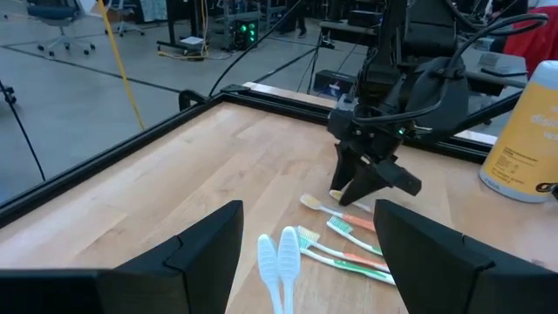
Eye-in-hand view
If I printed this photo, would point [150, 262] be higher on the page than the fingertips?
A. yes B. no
B
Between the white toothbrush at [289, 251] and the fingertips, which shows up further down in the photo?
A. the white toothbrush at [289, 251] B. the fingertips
A
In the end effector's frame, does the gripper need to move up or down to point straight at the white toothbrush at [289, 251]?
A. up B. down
B
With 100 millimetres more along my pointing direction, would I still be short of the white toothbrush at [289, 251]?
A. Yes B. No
B
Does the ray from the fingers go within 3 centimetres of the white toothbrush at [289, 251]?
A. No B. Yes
A
